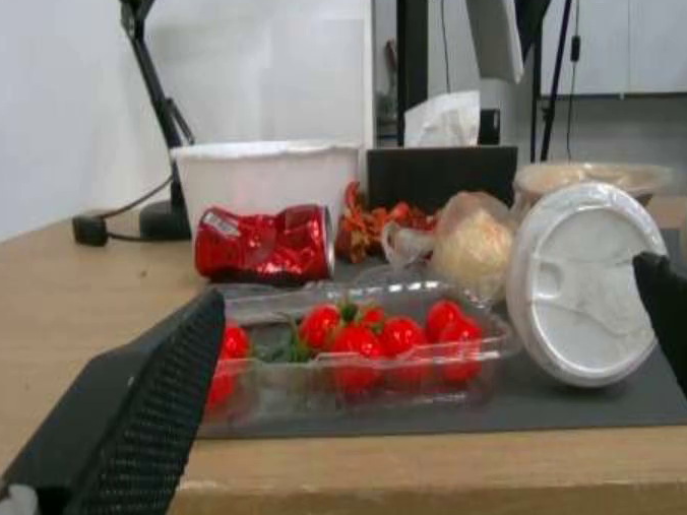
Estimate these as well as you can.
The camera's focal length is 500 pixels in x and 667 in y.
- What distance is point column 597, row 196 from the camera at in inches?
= 9.7
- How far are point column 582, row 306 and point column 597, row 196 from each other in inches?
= 1.7
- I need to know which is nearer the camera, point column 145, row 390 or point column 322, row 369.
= point column 145, row 390
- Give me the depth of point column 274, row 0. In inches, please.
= 31.3
